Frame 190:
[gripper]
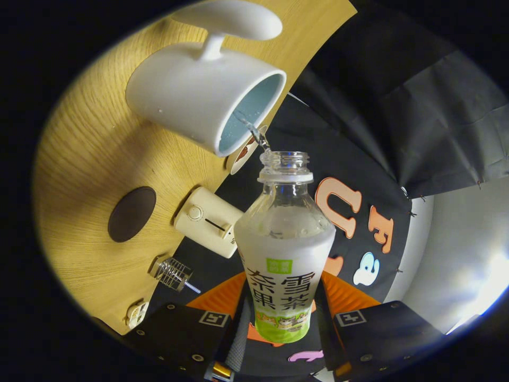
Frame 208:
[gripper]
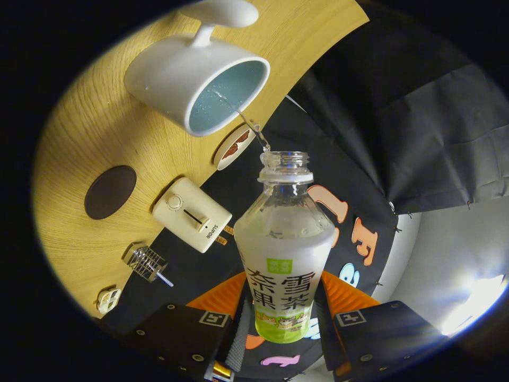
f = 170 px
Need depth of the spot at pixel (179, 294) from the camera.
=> 17.9 in
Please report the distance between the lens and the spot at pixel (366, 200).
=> 32.7 in
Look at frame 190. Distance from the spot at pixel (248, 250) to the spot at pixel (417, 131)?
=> 36.3 in
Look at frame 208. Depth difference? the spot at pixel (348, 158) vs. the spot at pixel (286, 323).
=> 29.7 in
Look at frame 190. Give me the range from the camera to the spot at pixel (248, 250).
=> 3.4 in
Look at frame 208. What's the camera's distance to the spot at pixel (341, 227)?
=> 28.6 in
